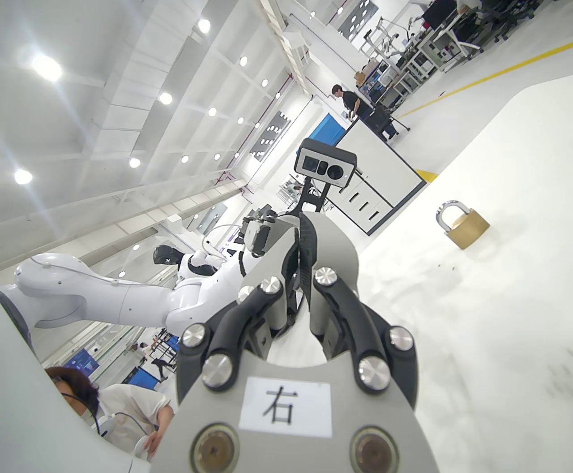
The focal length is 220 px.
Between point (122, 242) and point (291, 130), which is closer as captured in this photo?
point (122, 242)

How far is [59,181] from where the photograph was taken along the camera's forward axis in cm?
282.4

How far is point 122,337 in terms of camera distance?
4.01m

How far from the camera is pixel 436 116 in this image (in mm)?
2961

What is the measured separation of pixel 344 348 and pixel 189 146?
17.680 feet

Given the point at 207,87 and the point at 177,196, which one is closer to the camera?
the point at 207,87

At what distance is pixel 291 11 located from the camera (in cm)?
433.7

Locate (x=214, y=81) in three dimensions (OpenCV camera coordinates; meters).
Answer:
(-1.457, -2.869, 4.041)

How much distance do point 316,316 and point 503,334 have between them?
19.8 cm

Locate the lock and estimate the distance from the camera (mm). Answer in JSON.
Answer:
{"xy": [460, 225], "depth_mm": 259}

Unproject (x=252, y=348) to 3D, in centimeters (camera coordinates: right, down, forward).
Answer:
(-1.2, 4.1, 7.2)

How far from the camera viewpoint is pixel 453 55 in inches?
145.68

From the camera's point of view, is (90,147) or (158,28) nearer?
(158,28)

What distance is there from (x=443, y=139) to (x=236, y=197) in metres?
4.96

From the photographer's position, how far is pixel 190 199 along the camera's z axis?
18.541ft

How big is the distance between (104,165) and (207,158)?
2489 millimetres

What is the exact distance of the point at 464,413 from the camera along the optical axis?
0.517 ft

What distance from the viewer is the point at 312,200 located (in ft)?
0.92
